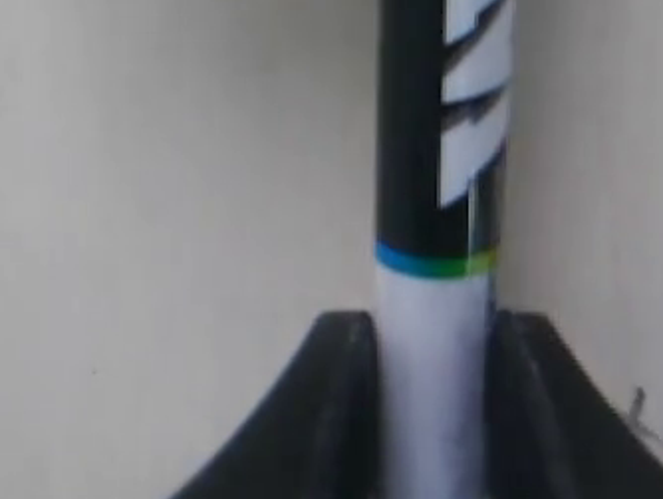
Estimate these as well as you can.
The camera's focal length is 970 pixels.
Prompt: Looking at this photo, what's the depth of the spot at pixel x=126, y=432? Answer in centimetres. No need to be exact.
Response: Somewhere near 17 centimetres.

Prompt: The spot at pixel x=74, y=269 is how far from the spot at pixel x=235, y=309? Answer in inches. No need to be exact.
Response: It comes to 1 inch.

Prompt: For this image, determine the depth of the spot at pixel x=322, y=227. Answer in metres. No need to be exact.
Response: Around 0.14 metres.

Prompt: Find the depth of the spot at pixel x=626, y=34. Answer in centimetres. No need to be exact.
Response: 11 centimetres.

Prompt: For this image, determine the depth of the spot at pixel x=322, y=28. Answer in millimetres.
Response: Roughly 132 millimetres from the viewpoint.

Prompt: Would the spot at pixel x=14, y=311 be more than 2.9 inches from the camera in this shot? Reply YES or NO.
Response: YES

